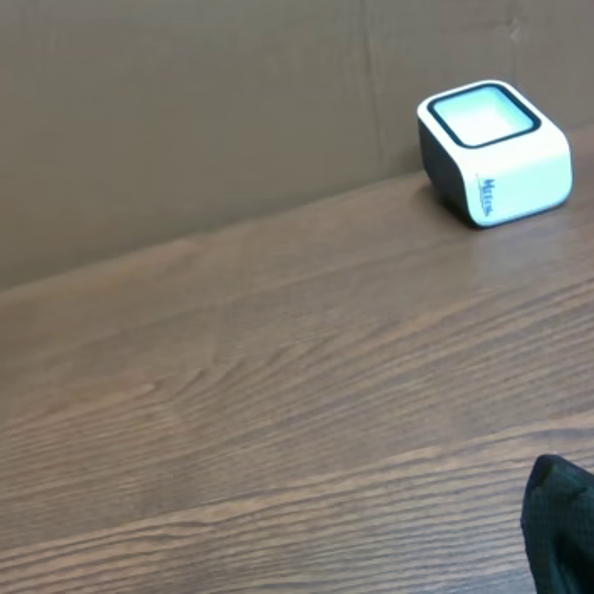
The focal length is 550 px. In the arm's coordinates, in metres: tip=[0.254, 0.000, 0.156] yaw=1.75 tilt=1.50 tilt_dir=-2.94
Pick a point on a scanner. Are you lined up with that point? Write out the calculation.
Scanner: at (494, 151)
Spot straight below the gripper: below the image
Gap right in the image ~ 0.199 m
Gap up in the image ~ 0.382 m
Image right, in the arm's axes = (cos(yaw), sin(yaw)) = (cos(1.75), sin(1.75)) = (-0.178, 0.984)
Image up, in the arm's axes = (-sin(yaw), cos(yaw)) = (-0.984, -0.178)
Move = gap right * image right + gap up * image up = 0.199 * (-0.178, 0.984) + 0.382 * (-0.984, -0.178) = (-0.411, 0.128) m
Target = tip + move = (0.254, 0.000) + (-0.411, 0.128) = (-0.157, 0.128) m
Length of the move = sqrt((-0.411)**2 + 0.128**2) = 0.430 m
Lined up (within 0.02 m)? 0.430 >= 0.02, so no
